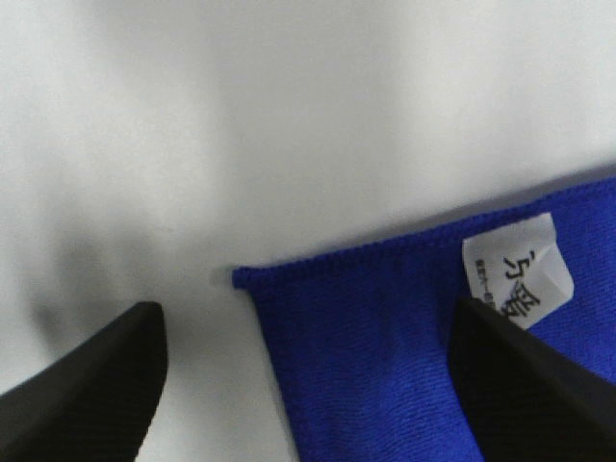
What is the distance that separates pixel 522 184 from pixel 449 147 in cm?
2.2

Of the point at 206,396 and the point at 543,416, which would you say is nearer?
the point at 543,416

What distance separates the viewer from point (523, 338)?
0.096 m

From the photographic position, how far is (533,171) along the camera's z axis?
0.119 meters

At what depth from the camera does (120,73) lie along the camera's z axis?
102 mm

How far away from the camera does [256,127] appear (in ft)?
0.355

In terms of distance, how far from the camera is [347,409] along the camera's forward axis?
123mm

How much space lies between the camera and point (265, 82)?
0.349ft

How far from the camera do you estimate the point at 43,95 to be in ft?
0.333

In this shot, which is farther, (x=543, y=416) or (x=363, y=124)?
(x=363, y=124)

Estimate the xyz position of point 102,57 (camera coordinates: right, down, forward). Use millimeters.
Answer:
(-43, -32, 101)

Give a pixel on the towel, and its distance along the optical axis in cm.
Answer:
[386, 347], 12.1 cm

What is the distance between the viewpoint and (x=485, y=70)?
0.368 ft

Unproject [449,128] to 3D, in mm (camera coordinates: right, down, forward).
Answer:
(34, -20, 114)

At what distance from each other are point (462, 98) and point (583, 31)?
33 mm

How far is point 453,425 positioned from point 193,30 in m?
0.118
